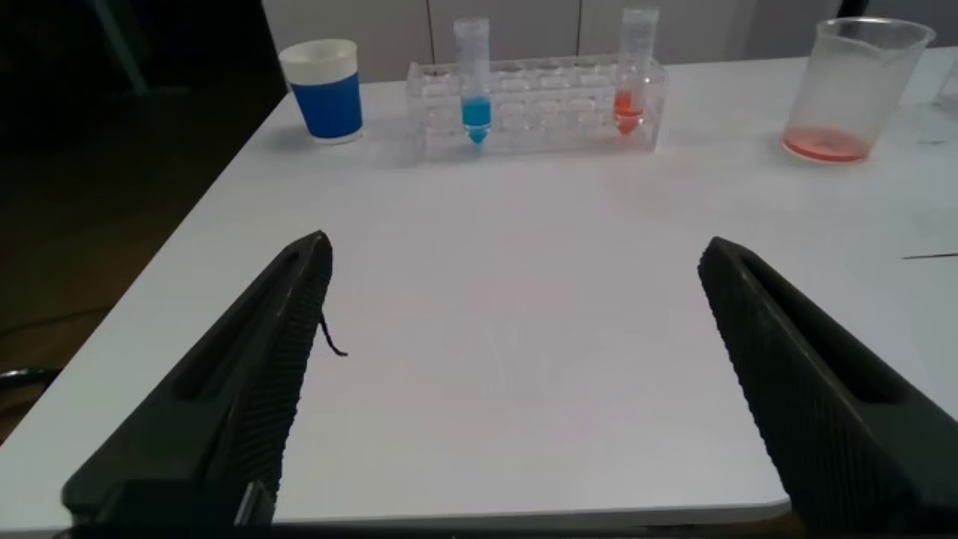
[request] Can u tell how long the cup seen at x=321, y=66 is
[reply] 10.6 centimetres.
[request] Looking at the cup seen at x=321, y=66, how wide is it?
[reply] 6.3 centimetres.
